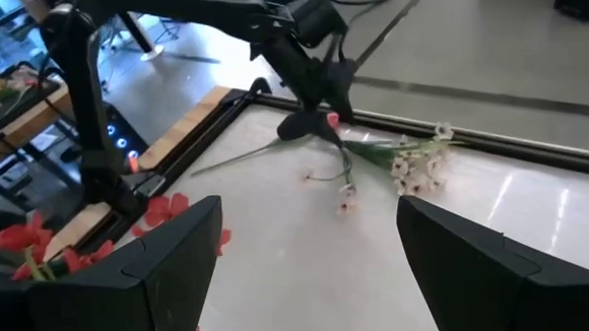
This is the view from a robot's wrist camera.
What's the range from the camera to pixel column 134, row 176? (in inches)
It's about 26.8 in away.
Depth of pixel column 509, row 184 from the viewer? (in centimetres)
It's roughly 47.2 cm from the lens.
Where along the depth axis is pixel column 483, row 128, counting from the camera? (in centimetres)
The camera is 164.4 cm from pixel column 483, row 128.
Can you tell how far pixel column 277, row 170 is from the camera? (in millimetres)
It's about 639 mm away.
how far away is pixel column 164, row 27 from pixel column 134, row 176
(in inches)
Just about 155.2 in.
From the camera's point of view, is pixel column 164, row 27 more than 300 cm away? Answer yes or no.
Yes
